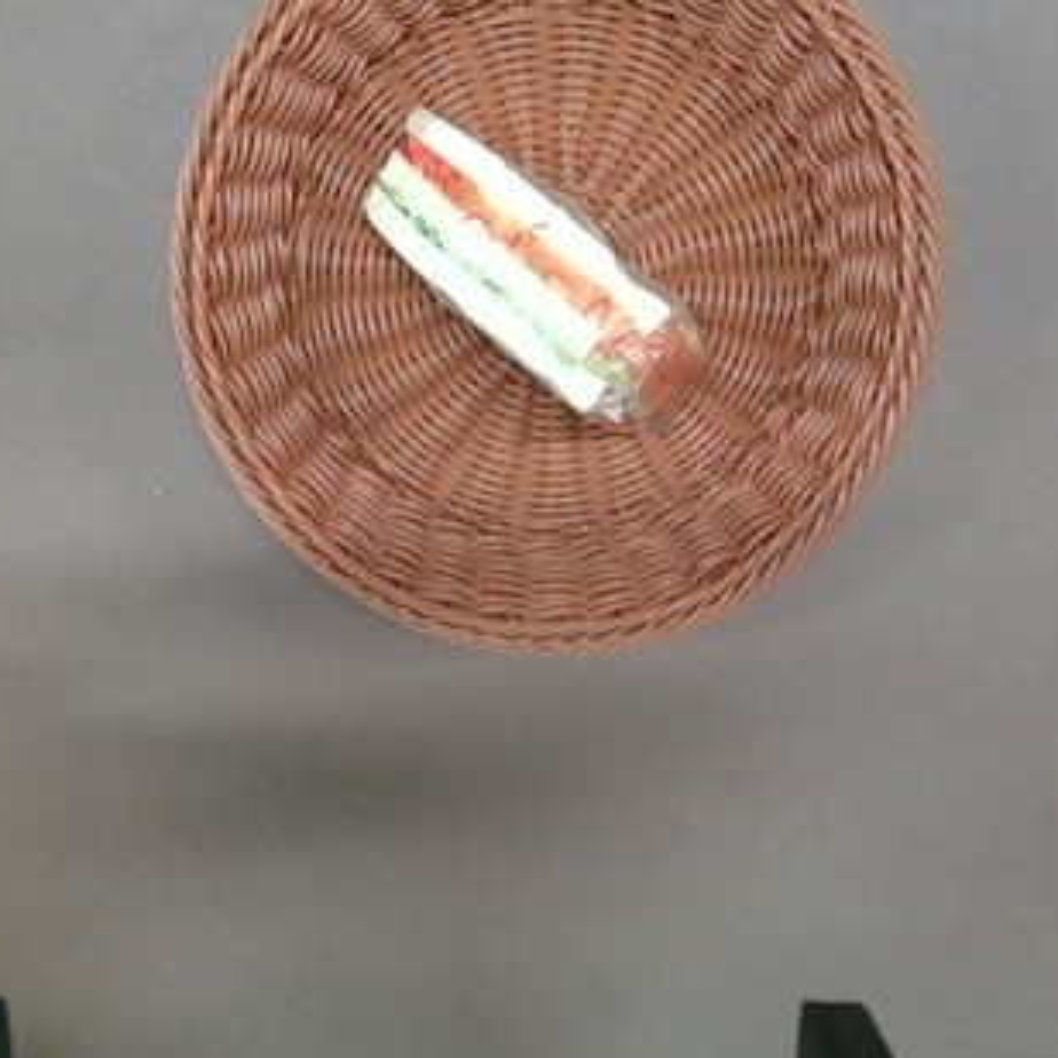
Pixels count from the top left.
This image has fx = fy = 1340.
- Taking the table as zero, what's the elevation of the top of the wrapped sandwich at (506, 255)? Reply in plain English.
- It reaches 129 mm.
